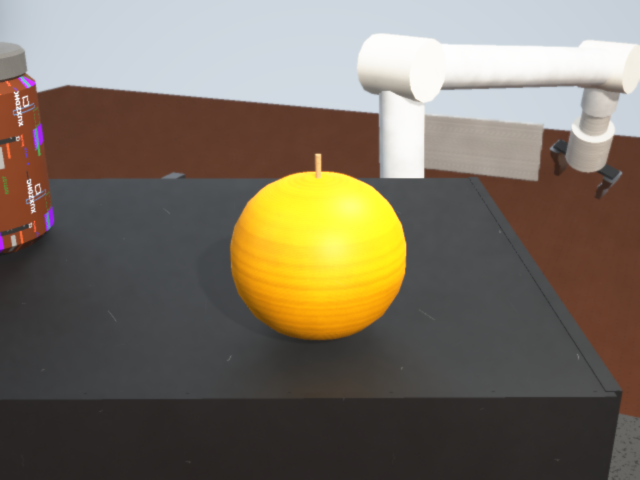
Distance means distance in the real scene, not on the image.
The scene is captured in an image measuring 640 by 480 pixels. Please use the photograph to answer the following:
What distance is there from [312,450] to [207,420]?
44 mm

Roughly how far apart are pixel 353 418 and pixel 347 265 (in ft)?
0.200

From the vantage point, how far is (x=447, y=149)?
399.9 centimetres

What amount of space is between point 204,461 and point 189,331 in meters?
0.064

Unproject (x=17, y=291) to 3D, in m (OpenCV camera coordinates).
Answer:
(-0.155, 0.026, 0.397)

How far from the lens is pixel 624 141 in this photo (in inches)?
181.94

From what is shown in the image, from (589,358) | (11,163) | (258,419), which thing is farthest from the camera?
(11,163)

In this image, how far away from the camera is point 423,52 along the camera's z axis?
2.572 ft

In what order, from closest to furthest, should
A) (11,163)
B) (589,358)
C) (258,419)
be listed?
(258,419), (589,358), (11,163)

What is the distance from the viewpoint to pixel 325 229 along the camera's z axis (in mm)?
311

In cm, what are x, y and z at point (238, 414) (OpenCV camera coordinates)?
(-3.2, 6.9, 30.9)

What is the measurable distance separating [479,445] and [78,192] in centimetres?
35.3

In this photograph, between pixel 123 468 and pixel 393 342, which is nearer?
pixel 123 468

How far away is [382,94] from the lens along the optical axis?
0.820m

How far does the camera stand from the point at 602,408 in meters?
0.309

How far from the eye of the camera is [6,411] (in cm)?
30.7

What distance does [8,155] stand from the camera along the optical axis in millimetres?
424

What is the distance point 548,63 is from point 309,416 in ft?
2.423

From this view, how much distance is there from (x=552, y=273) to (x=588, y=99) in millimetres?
1837

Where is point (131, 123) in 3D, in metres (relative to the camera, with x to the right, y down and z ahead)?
(-1.228, -0.759, 5.058)

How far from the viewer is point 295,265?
1.018ft

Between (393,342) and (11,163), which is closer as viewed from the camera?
(393,342)
